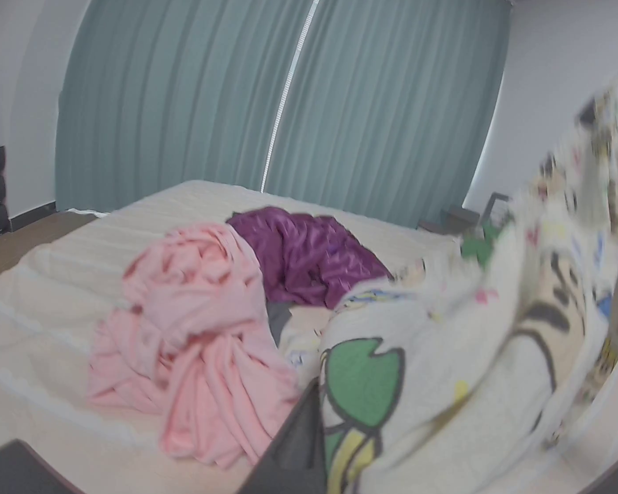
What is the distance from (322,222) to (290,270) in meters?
0.175

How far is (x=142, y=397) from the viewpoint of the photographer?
143 millimetres

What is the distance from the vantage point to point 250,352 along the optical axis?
0.498ft

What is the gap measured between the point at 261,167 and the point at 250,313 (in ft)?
4.583

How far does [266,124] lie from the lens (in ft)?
4.409

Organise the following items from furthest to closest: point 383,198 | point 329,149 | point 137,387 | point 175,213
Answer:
1. point 383,198
2. point 329,149
3. point 175,213
4. point 137,387

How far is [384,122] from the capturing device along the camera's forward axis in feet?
4.683

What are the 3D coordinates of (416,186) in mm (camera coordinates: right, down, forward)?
(835, -486, 1646)

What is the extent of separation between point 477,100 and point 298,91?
57.71 inches

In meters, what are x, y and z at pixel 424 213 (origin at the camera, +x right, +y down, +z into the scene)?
(0.958, -0.291, 1.752)

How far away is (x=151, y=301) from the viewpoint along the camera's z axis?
0.165 m

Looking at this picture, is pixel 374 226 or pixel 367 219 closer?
pixel 374 226

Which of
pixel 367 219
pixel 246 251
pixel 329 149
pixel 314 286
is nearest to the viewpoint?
pixel 246 251

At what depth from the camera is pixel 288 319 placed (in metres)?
0.307

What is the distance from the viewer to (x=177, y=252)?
0.660ft

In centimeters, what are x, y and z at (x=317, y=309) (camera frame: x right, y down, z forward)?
(1.2, 9.6, 34.4)

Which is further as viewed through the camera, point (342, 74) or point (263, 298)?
point (342, 74)

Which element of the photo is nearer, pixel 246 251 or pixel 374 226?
pixel 246 251

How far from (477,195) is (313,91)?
1507 millimetres

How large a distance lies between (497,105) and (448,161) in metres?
0.749

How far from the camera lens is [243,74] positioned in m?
1.207

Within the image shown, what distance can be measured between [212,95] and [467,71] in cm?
189.0

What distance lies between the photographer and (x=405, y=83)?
1.326 meters
